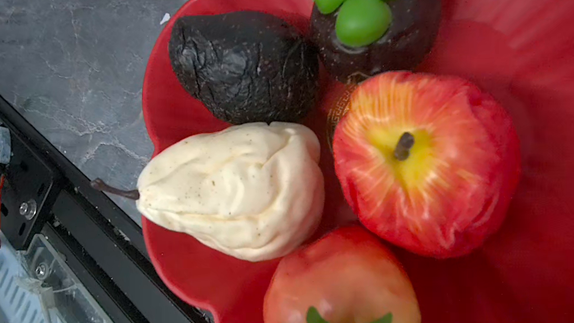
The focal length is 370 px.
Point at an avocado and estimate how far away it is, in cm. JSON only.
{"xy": [244, 65], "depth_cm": 17.8}
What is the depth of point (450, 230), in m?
0.122
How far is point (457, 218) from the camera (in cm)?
12.0
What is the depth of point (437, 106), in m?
0.123
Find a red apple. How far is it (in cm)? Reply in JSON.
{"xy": [423, 164], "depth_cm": 12.3}
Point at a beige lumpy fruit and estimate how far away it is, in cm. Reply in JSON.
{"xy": [238, 193], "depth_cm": 15.3}
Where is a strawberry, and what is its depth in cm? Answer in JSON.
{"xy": [343, 285], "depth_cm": 12.4}
